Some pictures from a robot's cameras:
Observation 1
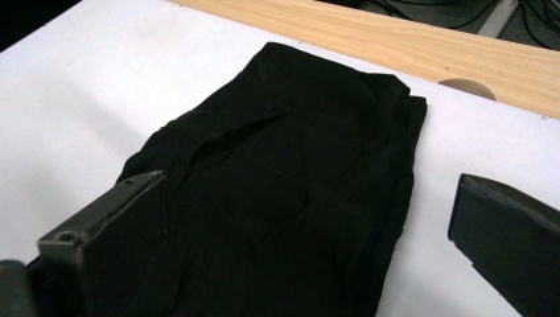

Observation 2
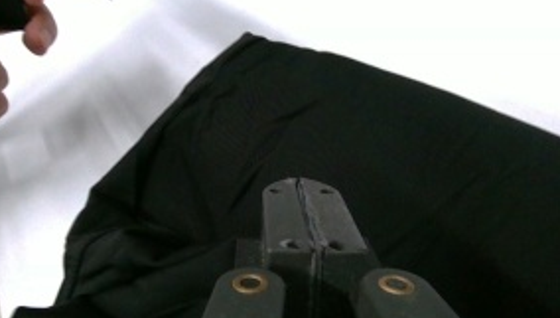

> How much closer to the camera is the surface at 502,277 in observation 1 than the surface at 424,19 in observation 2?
12.3 centimeters
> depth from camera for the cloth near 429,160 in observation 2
14.9 centimeters
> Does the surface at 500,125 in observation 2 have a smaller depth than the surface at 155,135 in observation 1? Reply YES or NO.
YES
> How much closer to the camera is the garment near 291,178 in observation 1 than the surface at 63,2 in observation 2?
21.5 centimeters
